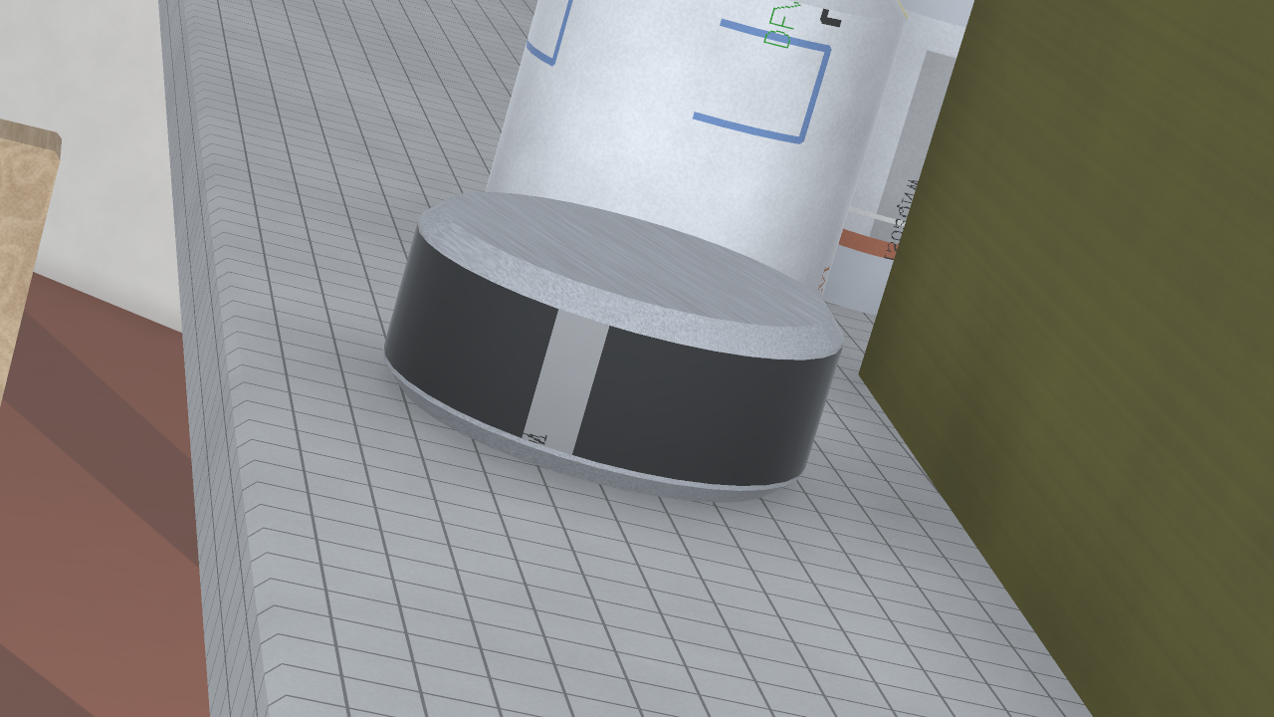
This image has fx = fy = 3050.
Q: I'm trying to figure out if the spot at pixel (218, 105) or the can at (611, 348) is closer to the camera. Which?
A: The can at (611, 348).
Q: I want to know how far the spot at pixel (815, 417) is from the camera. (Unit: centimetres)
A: 57.9 cm.
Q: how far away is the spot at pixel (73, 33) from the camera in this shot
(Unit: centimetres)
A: 391.6 cm.
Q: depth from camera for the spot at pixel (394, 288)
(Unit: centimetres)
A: 65.9 cm.
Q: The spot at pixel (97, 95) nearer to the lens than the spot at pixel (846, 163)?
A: No.
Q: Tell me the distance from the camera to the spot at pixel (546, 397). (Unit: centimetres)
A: 55.0 cm.
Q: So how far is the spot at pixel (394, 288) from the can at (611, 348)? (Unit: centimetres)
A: 12.3 cm.
